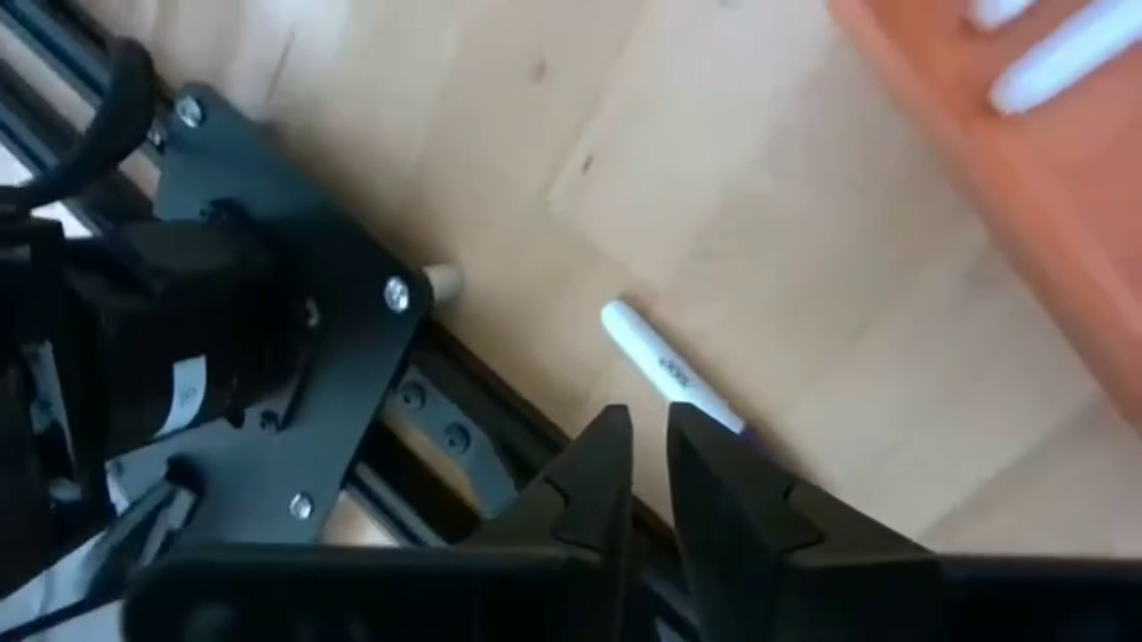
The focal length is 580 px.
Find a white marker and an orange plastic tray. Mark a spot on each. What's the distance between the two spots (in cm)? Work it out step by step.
White marker: at (1100, 32), depth ≈ 11.4 cm
Orange plastic tray: at (1048, 161), depth ≈ 12.2 cm
Offset in the image plane ≈ 2.3 cm
Depth offset = 12.2 - 11.4 = 0.8 cm
Total distance = √(offset in the image plane² + depth offset²) = √(2.3² + 0.8²) = 2.4 cm
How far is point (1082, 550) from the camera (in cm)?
13.7
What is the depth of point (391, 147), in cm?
21.0
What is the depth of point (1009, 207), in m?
0.128
